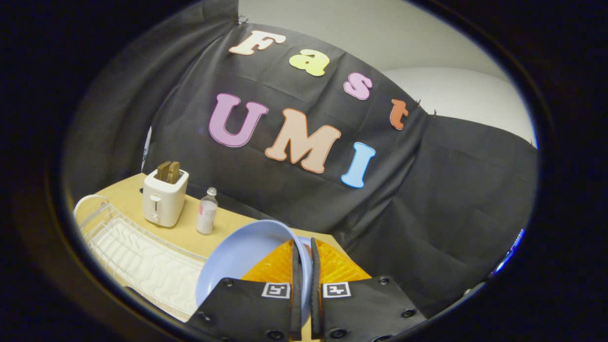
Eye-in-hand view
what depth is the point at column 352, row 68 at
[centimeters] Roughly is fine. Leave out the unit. 86
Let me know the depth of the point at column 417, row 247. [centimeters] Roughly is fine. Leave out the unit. 73
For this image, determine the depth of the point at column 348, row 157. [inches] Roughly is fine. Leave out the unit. 37
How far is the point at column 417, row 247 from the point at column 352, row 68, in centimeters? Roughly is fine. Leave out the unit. 145
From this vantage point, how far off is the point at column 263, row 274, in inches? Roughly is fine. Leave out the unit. 3
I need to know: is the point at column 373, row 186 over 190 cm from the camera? no
